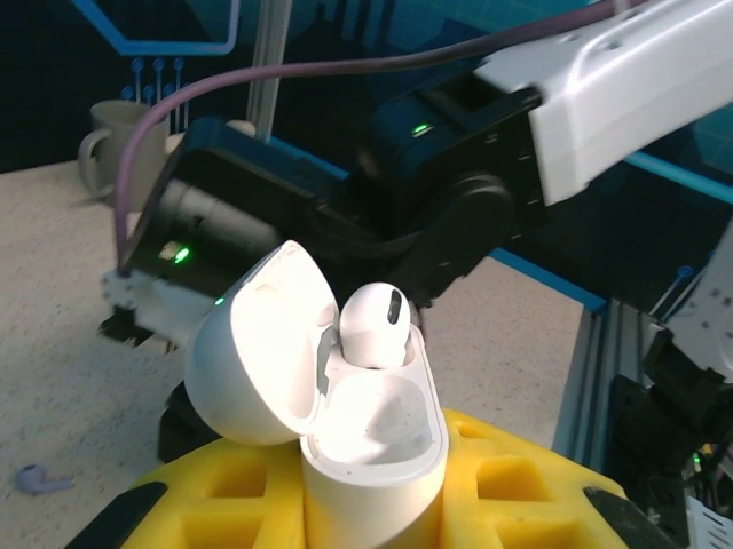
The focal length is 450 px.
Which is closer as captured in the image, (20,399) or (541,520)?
(541,520)

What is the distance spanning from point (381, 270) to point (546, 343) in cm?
45.0

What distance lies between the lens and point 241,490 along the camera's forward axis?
69mm

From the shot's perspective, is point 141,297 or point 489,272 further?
point 489,272

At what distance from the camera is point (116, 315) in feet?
0.792

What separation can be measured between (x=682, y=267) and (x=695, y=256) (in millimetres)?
22

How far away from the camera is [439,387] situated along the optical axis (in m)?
0.454

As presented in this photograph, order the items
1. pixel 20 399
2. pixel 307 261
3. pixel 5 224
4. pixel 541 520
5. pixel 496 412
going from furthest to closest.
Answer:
pixel 5 224 > pixel 496 412 > pixel 20 399 > pixel 307 261 > pixel 541 520

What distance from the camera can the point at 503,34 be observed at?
19.8cm

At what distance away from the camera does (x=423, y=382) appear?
78 millimetres

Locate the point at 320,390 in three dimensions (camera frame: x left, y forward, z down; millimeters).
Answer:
(7, 71, 18)

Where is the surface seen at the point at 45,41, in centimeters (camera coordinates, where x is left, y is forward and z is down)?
(38.6, 53.0, -27.9)

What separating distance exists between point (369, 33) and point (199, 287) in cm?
70.1

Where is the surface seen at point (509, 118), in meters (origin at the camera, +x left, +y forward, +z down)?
(-0.052, 0.162, -0.057)

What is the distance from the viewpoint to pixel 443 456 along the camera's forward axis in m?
0.061

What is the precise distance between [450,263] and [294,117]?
785mm

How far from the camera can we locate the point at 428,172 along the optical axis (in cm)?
16.6

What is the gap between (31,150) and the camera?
1.875ft

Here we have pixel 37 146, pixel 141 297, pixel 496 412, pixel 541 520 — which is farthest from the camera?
pixel 37 146

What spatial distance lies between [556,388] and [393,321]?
1.560 feet

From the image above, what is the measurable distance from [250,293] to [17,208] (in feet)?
1.915

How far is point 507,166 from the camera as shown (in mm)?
172

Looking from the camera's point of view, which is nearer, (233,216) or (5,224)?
(233,216)
